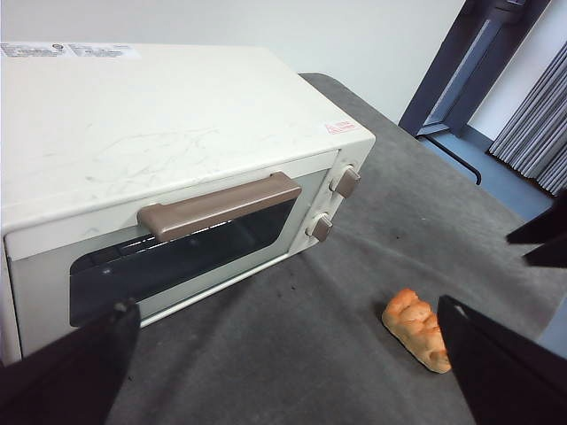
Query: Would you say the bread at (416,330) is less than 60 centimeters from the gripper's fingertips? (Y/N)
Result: Y
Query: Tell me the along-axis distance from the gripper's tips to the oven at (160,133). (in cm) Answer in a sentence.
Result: Projected onto the approach axis, the distance from the fingertips to the oven at (160,133) comes to 20.5 centimeters.
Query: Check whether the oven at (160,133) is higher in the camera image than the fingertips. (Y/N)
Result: Y.
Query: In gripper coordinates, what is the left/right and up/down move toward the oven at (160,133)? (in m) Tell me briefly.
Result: Go 0.100 meters left and 0.020 meters up.
